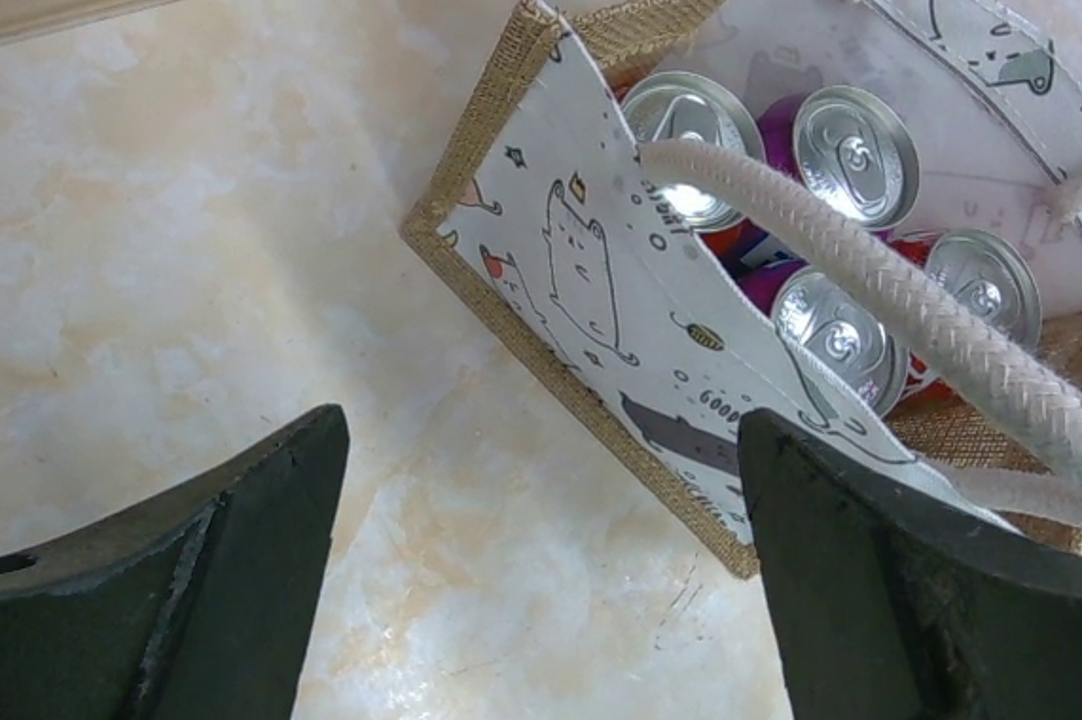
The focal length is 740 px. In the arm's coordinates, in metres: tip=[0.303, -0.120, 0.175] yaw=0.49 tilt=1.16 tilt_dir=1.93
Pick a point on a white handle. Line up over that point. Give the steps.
White handle: pixel (1035, 408)
Going straight down, the gripper lands at: (433, 483)
Offset right in the image ≈ 0.046 m
Offset up in the image ≈ -0.005 m (as if seen from straight overhead; perspective puts the point's pixel above the landing spot)
Image right, in the arm's axes = (cos(yaw), sin(yaw)) = (cos(0.49), sin(0.49)) = (0.882, 0.471)
Image up, in the arm's axes = (-sin(yaw), cos(yaw)) = (-0.471, 0.882)
Move = offset right × image right + offset up × image up = 0.046 × (0.882, 0.471) + (-0.005) × (-0.471, 0.882) = (0.043, 0.017) m
Goal = tip + move = (0.303, -0.120) + (0.043, 0.017) = (0.346, -0.103) m
Length of the move = √(0.043² + 0.017²) = 0.046 m
Lined up before moving (within 0.02 m)? 0.046 ≥ 0.02, so no
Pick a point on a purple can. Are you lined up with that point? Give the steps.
Purple can: pixel (838, 141)
Going straight down, the gripper lands at: (433, 483)
Offset right in the image ≈ 0.117 m
Offset up in the image ≈ 0.110 m
Image right, in the arm's axes = (cos(yaw), sin(yaw)) = (cos(0.49), sin(0.49)) = (0.882, 0.471)
Image up, in the arm's axes = (-sin(yaw), cos(yaw)) = (-0.471, 0.882)
Move = offset right × image right + offset up × image up = 0.117 × (0.882, 0.471) + 0.110 × (-0.471, 0.882) = (0.051, 0.152) m
Goal = tip + move = (0.303, -0.120) + (0.051, 0.152) = (0.354, 0.032) m
Length of the move = √(0.051² + 0.152²) = 0.160 m
Lined up (within 0.02 m)? 0.160 ≥ 0.02, so no
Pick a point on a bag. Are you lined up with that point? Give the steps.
Bag: pixel (539, 222)
Going straight down, the gripper lands at: (433, 483)
Offset right in the image ≈ 0.017 m
Offset up in the image ≈ 0.075 m
Image right, in the arm's axes = (cos(yaw), sin(yaw)) = (cos(0.49), sin(0.49)) = (0.882, 0.471)
Image up, in the arm's axes = (-sin(yaw), cos(yaw)) = (-0.471, 0.882)
Move = offset right × image right + offset up × image up = 0.017 × (0.882, 0.471) + 0.075 × (-0.471, 0.882) = (-0.020, 0.074) m
Goal = tip + move = (0.303, -0.120) + (-0.020, 0.074) = (0.283, -0.046) m
Length of the move = √((-0.020)² + 0.074²) = 0.077 m
Lined up (within 0.02 m)? 0.077 ≥ 0.02, so no
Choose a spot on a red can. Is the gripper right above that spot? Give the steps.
Red can: pixel (976, 266)
Going straight down, the gripper lands at: (433, 483)
Offset right in the image ≈ 0.174 m
Offset up in the image ≈ 0.071 m
Image right, in the arm's axes = (cos(yaw), sin(yaw)) = (cos(0.49), sin(0.49)) = (0.882, 0.471)
Image up, in the arm's axes = (-sin(yaw), cos(yaw)) = (-0.471, 0.882)
Move = offset right × image right + offset up × image up = 0.174 × (0.882, 0.471) + 0.071 × (-0.471, 0.882) = (0.120, 0.145) m
Goal = tip + move = (0.303, -0.120) + (0.120, 0.145) = (0.423, 0.025) m
Length of the move = √(0.120² + 0.145²) = 0.188 m
Lined up (within 0.02 m)? 0.188 ≥ 0.02, so no
